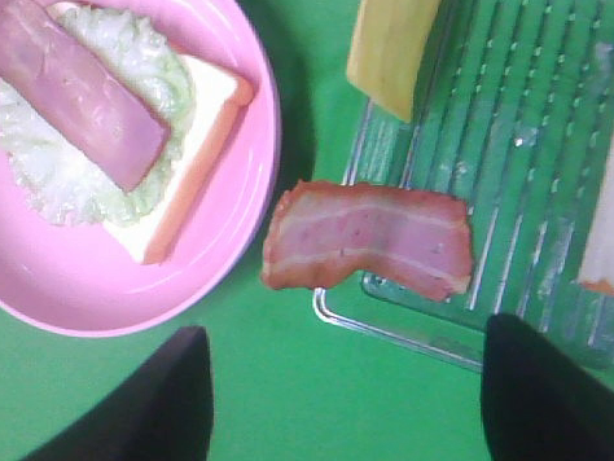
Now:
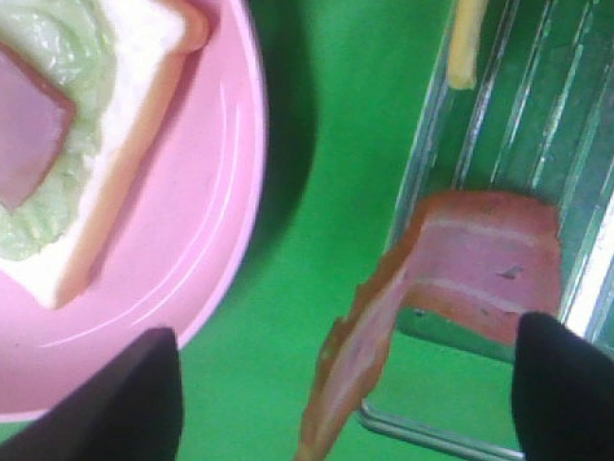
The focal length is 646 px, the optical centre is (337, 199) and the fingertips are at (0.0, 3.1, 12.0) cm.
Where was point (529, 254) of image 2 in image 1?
[449, 235]
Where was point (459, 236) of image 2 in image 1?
[401, 221]
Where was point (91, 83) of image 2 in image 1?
[181, 116]
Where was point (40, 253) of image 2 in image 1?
[139, 222]
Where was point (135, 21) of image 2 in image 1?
[209, 82]
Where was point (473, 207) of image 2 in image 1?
[409, 200]
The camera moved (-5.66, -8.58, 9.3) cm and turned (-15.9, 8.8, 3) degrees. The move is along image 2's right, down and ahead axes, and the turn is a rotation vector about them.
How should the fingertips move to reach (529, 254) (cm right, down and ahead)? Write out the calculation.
In image 1: (449, 235)
Lens distortion: small
Corrected for the turn = (449, 235) rotated by (15.9, -8.8, -3) degrees = (347, 50)
Disparity in y = 50 − 254 = -204 px
Pixels from centre = 50 − 199 = -149 px
Depth = (focal length × move down − pixels from centre × move ahead) / disparity = (646 × (-8.58) − (-149) × 9.3) / (-204) = (-5542.68 − (-1385.7)) / (-204) = -4156.98 / (-204) = 20.4 cm
Right of the camera = (x − centre x) × depth / focal length = (529 − 337) × 20.4 / 646 = 6.1 cm
Down from the camera = (y − centre y) × depth / focal length = (254 − 199) × 20.4 / 646 = 1.7 cm
From the fingertips = (right, down, depth) − fingertips = (6.1, 1.7, 20.4) − (0.0, 3.1, 12.0) = (6.1, -1.4, 8.4) cm
Between the fingers? no
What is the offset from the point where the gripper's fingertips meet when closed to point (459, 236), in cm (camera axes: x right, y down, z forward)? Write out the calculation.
In image 1: (401, 221)
Lens distortion: small
Corrected for the turn = (401, 221) rotated by (15.9, -8.8, -3) degrees = (298, 38)
Disparity in y = 38 − 236 = -198 px
Pixels from centre = 38 − 199 = -161 px
Depth = (focal length × move down − pixels from centre × move ahead) / disparity = (646 × (-8.58) − (-161) × 9.3) / (-198) = (-5542.68 − (-1497.3)) / (-198) = -4045.38 / (-198) = 20.4 cm
Right of the camera = (x − centre x) × depth / focal length = (459 − 337) × 20.4 / 646 = 3.9 cm
Down from the camera = (y − centre y) × depth / focal length = (236 − 199) × 20.4 / 646 = 1.2 cm
From the fingertips = (right, down, depth) − fingertips = (3.9, 1.2, 20.4) − (0.0, 3.1, 12.0) = (3.9, -1.9, 8.4) cm
Between the fingers? no
